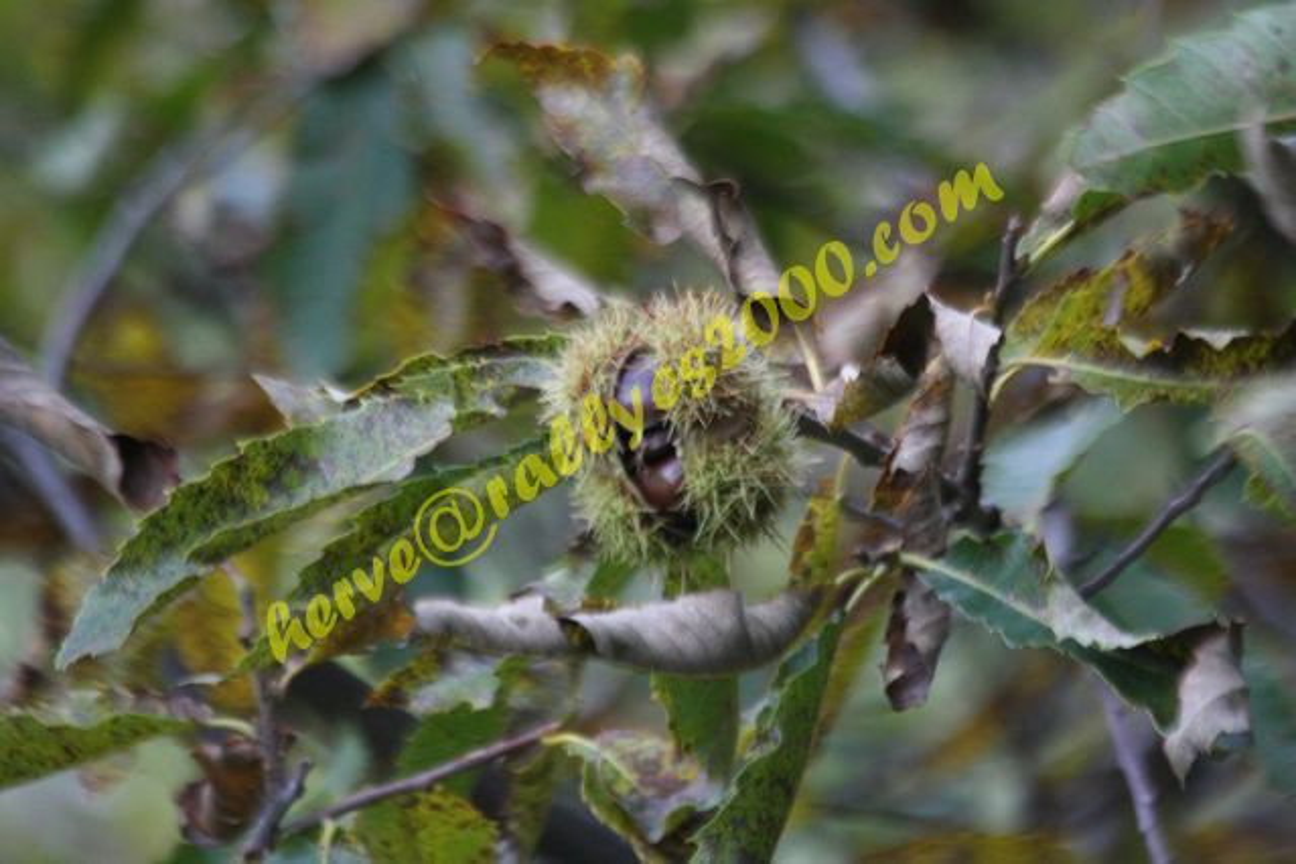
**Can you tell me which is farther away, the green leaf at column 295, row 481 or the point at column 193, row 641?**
The point at column 193, row 641

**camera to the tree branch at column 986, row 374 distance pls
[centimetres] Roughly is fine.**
65 centimetres

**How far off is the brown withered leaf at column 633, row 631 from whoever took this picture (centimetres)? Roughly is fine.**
62 centimetres

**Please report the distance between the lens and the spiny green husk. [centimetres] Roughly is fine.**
68 centimetres

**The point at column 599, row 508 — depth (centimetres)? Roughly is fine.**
69 centimetres

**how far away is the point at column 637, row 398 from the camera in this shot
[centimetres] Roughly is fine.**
68 centimetres

